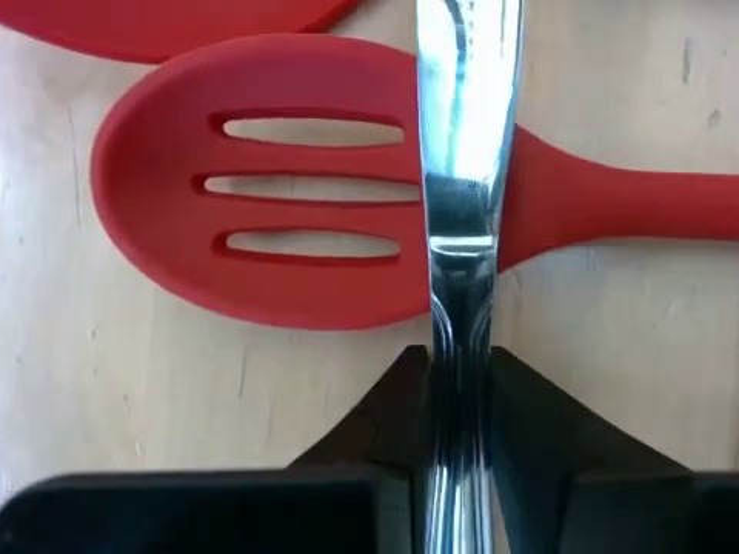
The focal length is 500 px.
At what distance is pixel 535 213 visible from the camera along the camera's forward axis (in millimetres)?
90

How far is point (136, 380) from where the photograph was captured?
0.118 meters

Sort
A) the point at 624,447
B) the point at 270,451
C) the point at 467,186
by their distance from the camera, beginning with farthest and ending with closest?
the point at 270,451 → the point at 467,186 → the point at 624,447

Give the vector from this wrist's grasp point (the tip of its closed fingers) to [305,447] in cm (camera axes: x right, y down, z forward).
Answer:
(-3.3, 1.8, 0.4)

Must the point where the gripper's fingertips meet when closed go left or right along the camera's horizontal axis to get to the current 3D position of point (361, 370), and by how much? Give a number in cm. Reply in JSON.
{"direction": "left", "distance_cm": 2.1}

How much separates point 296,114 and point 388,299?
0.040 metres

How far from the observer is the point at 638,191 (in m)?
0.088

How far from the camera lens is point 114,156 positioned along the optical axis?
0.098 m

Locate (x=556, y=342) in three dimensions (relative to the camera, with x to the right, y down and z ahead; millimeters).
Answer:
(41, 14, 105)

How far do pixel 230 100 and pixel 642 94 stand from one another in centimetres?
8.6

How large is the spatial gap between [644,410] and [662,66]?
0.243 feet

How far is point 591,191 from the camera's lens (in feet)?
0.291

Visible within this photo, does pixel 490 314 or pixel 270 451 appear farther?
pixel 270 451

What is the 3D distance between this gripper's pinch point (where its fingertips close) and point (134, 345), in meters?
0.074

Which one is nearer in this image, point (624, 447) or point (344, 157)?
point (624, 447)

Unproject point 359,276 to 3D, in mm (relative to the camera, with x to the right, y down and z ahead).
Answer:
(-2, 0, 98)

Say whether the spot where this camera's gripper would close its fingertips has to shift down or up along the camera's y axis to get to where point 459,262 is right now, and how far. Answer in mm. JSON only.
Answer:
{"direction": "up", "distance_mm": 23}

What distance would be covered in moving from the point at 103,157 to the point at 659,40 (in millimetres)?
116

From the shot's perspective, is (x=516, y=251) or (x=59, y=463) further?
(x=59, y=463)

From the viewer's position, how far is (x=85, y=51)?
3.96 inches

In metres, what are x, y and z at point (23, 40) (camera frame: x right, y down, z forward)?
(-0.081, -0.055, 0.123)

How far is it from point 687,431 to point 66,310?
0.142m

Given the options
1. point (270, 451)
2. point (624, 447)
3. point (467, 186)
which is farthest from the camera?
point (270, 451)

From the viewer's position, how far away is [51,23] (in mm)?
98

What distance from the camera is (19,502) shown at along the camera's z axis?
0.126 ft

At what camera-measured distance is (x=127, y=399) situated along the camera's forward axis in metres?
0.119

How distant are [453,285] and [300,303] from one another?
3.0 centimetres
